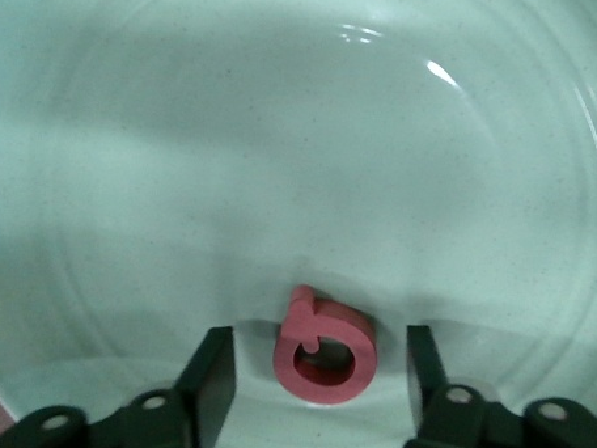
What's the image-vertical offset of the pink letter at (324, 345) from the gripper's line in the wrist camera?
5 millimeters up
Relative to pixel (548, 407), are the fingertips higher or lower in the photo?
Higher
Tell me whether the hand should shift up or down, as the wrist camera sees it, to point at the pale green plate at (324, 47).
Up
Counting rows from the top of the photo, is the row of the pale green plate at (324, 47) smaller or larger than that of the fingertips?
Smaller
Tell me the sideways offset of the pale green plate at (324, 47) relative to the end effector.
3 millimeters right
